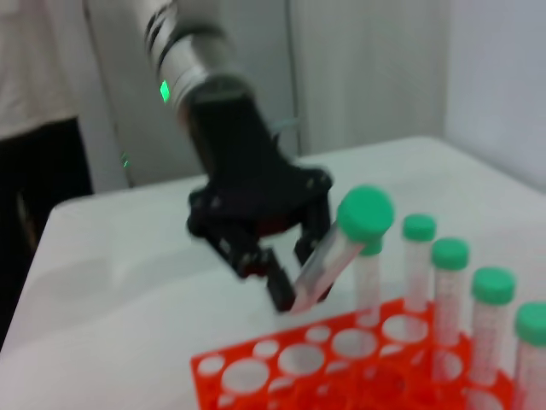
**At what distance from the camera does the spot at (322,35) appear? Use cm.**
157.9 cm.

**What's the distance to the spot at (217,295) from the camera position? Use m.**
0.512 m.

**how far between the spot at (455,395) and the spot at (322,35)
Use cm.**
142.5 cm.

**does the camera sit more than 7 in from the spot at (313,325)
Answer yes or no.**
Yes.

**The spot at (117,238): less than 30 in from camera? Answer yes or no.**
Yes.

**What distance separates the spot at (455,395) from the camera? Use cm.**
30.1 cm.

